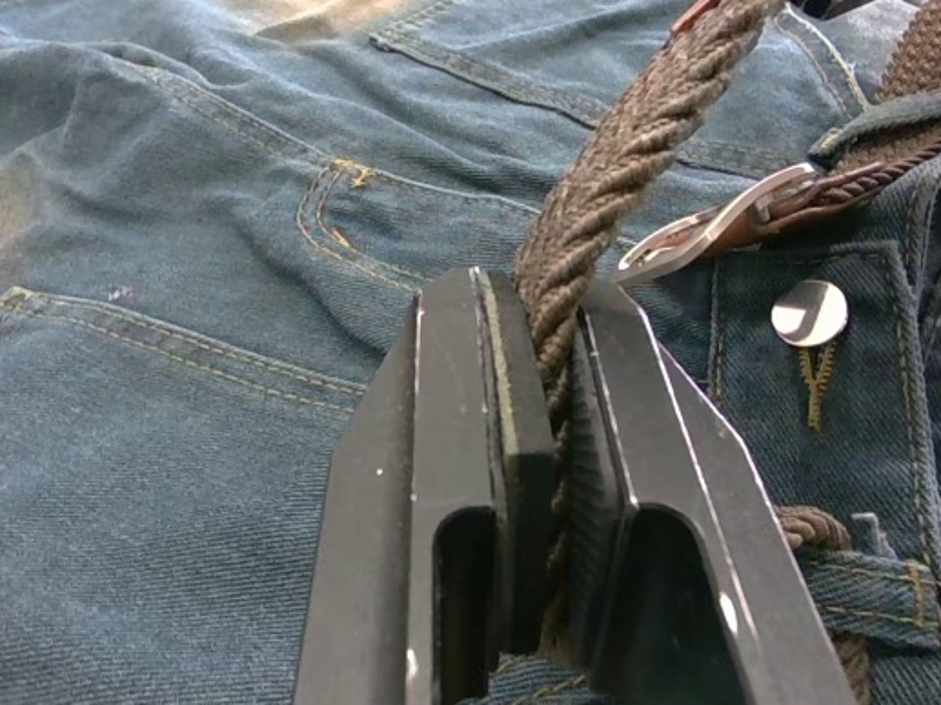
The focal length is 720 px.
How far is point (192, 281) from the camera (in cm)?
22.9
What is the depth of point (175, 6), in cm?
37.8
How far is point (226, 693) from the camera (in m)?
0.14
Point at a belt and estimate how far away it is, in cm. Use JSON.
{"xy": [636, 150], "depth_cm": 7.7}
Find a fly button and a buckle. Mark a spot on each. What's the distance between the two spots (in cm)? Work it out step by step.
Fly button: pixel (810, 312), depth ≈ 16.3 cm
Buckle: pixel (738, 223), depth ≈ 17.5 cm
Gap in the image plane ≈ 2.5 cm
Depth gap = 17.5 - 16.3 = 1.2 cm
Total distance = √(gap in the image plane² + depth gap²) = √(2.5² + 1.2²) = 2.8 cm
